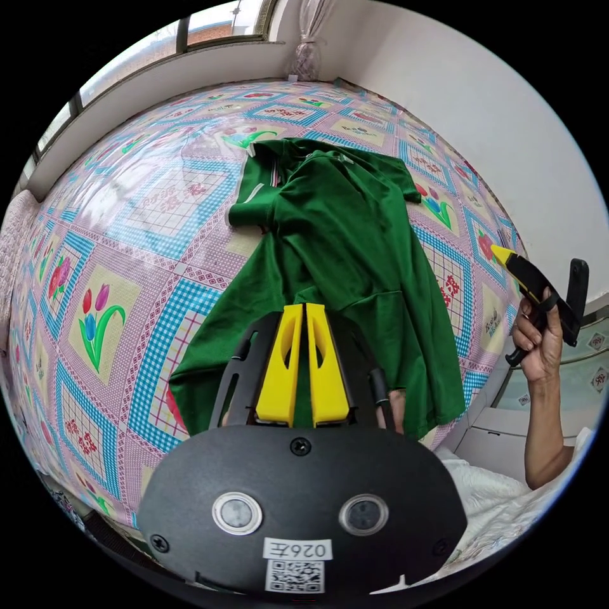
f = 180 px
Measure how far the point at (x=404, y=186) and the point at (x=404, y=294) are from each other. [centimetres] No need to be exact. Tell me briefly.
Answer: ~28 cm
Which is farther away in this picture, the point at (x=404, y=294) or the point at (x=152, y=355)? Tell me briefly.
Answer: the point at (x=404, y=294)
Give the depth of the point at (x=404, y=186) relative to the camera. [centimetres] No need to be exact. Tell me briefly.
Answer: 30 cm from the camera.
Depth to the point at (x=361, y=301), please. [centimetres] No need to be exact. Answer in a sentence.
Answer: That's 19 cm.
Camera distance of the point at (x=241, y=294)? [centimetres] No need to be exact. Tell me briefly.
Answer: 19 cm.
